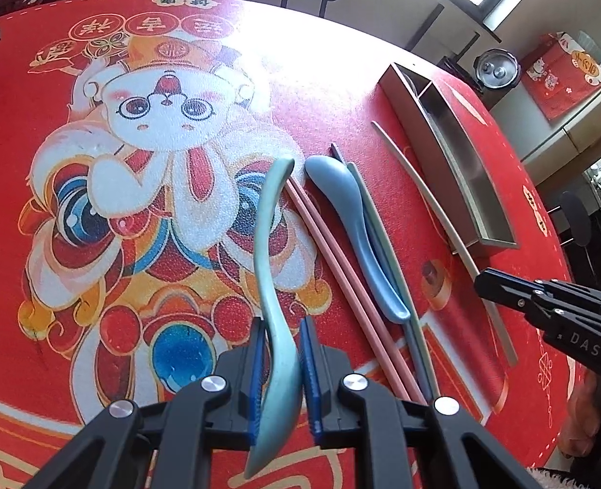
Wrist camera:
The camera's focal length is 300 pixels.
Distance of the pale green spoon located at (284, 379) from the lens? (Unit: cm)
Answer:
Around 9.9 cm.
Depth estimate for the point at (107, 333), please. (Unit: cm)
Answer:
I'd say 13.1 cm.
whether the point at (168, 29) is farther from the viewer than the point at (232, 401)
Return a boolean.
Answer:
True
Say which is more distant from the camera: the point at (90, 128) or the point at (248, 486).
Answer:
I'd go with the point at (90, 128).
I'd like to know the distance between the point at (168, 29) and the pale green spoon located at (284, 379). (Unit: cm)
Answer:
I get 38.0 cm.
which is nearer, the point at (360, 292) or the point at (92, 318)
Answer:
That's the point at (92, 318).
